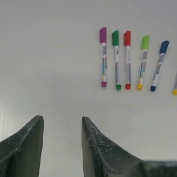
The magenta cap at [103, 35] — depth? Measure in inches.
About 17.8 inches.
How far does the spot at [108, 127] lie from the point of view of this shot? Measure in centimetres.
About 36.8 centimetres.
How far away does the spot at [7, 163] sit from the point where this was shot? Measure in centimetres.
About 7.1 centimetres.
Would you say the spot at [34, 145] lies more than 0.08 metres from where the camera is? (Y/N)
Y.
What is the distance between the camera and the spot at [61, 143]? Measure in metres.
About 0.333 metres.
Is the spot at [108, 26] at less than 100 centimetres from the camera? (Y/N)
Y.
